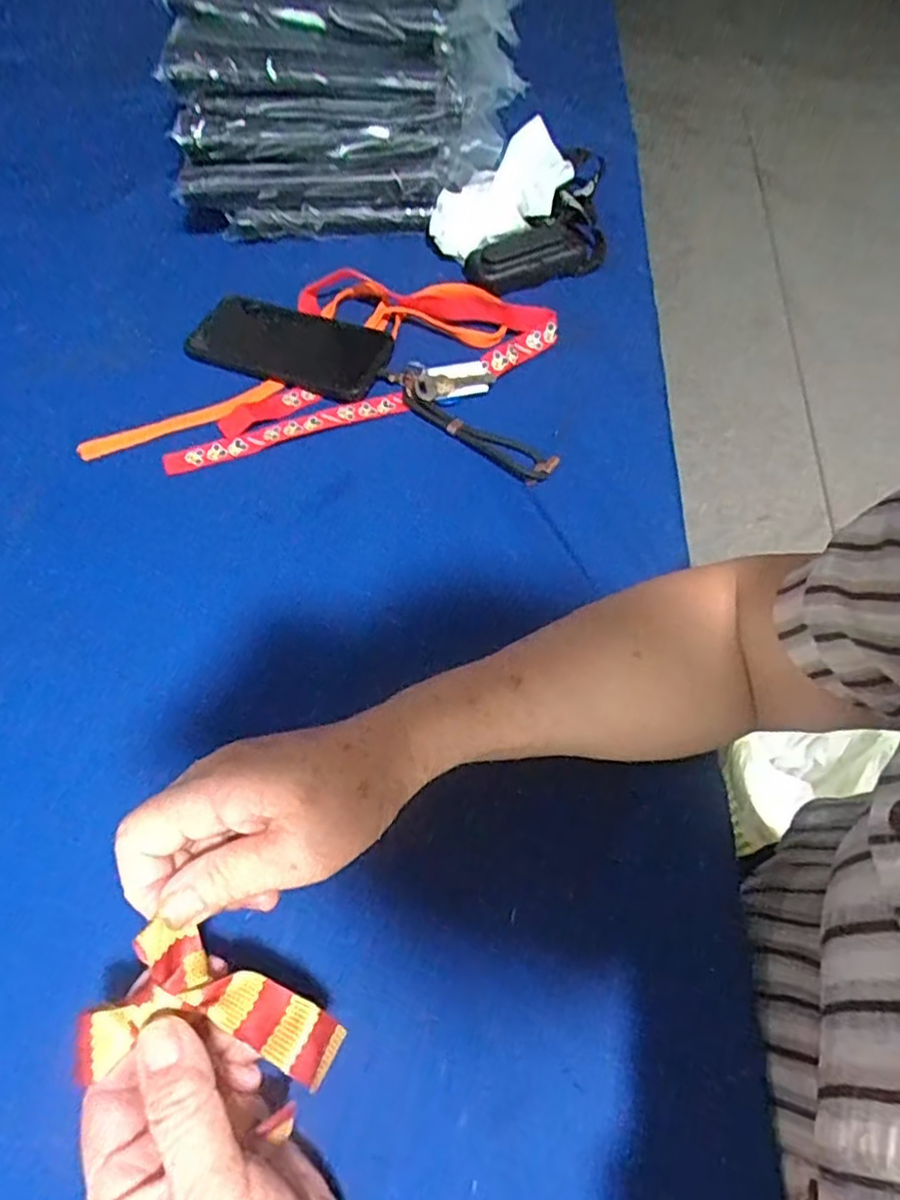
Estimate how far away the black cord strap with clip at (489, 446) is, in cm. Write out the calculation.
Edges: (387, 372), (549, 477)
Actual size ~ 15.4 cm
Size in pixels = sqrt((549 - 387)**2 + (477 - 372)**2) = 193 px
Focal length ~ 690 px
Distance from the camera = focal length * actual size / size in pixels = 690 * 15.4 / 193 = 55.1 cm
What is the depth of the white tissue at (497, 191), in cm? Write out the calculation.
Edges: (438, 250), (560, 151)
Actual size ~ 14.6 cm
Size in pixels = sqrt((560 - 438)**2 + (250 - 151)**2) = 157 px
Distance from the camera = focal length * actual size / size in pixels = 690 * 14.6 / 157 = 64.2 cm
